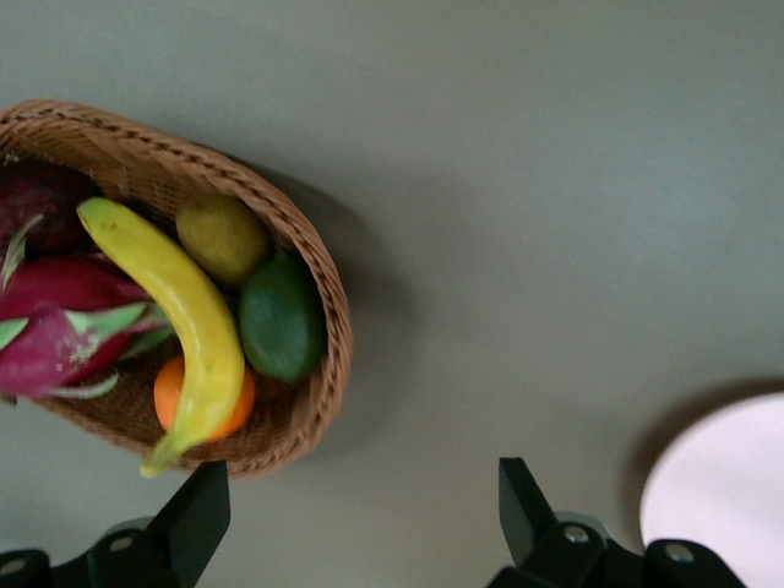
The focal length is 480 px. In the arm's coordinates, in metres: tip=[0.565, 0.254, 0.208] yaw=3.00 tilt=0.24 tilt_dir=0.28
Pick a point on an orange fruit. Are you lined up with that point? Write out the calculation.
Orange fruit: pixel (167, 391)
Where the gripper would land: (437, 316)
Error right in the picture ~ -0.184 m
Error up in the picture ~ -0.043 m
Picture right, in the arm's axes = (cos(yaw), sin(yaw)) = (cos(3.00), sin(3.00)) = (-0.990, 0.141)
Picture up, in the arm's axes = (-sin(yaw), cos(yaw)) = (-0.141, -0.990)
Move = error right * picture right + error up * picture up = -0.184 * (-0.990, 0.141) + (-0.043) * (-0.141, -0.990) = (0.188, 0.017) m
Goal = tip + move = (0.565, 0.254) + (0.188, 0.017) = (0.753, 0.271) m
Length of the move = sqrt(0.188**2 + 0.017**2) = 0.189 m
Lined up (within 0.02 m)? 0.189 >= 0.02, so no
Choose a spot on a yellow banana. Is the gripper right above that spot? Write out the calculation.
Yellow banana: pixel (145, 254)
Where the gripper would land: (437, 316)
Error right in the picture ~ -0.186 m
Error up in the picture ~ 0.055 m
Picture right, in the arm's axes = (cos(yaw), sin(yaw)) = (cos(3.00), sin(3.00)) = (-0.990, 0.141)
Picture up, in the arm's axes = (-sin(yaw), cos(yaw)) = (-0.141, -0.990)
Move = error right * picture right + error up * picture up = -0.186 * (-0.990, 0.141) + 0.055 * (-0.141, -0.990) = (0.176, -0.081) m
Goal = tip + move = (0.565, 0.254) + (0.176, -0.081) = (0.741, 0.173) m
Length of the move = sqrt(0.176**2 + (-0.081)**2) = 0.194 m
Lined up (within 0.02 m)? 0.194 >= 0.02, so no
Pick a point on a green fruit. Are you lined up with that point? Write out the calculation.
Green fruit: pixel (282, 311)
Where the gripper would land: (437, 316)
Error right in the picture ~ -0.091 m
Error up in the picture ~ 0.018 m
Picture right, in the arm's axes = (cos(yaw), sin(yaw)) = (cos(3.00), sin(3.00)) = (-0.990, 0.141)
Picture up, in the arm's axes = (-sin(yaw), cos(yaw)) = (-0.141, -0.990)
Move = error right * picture right + error up * picture up = -0.091 * (-0.990, 0.141) + 0.018 * (-0.141, -0.990) = (0.088, -0.031) m
Goal = tip + move = (0.565, 0.254) + (0.088, -0.031) = (0.653, 0.223) m
Length of the move = sqrt(0.088**2 + (-0.031)**2) = 0.093 m
Lined up (within 0.02 m)? 0.093 >= 0.02, so no
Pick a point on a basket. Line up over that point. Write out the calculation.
Basket: pixel (135, 162)
Where the gripper would land: (437, 316)
Error right in the picture ~ -0.226 m
Error up in the picture ~ 0.119 m
Picture right, in the arm's axes = (cos(yaw), sin(yaw)) = (cos(3.00), sin(3.00)) = (-0.990, 0.141)
Picture up, in the arm's axes = (-sin(yaw), cos(yaw)) = (-0.141, -0.990)
Move = error right * picture right + error up * picture up = -0.226 * (-0.990, 0.141) + 0.119 * (-0.141, -0.990) = (0.207, -0.150) m
Goal = tip + move = (0.565, 0.254) + (0.207, -0.150) = (0.772, 0.104) m
Length of the move = sqrt(0.207**2 + (-0.150)**2) = 0.256 m
Already lined up (within 0.02 m)? 0.256 >= 0.02, so no
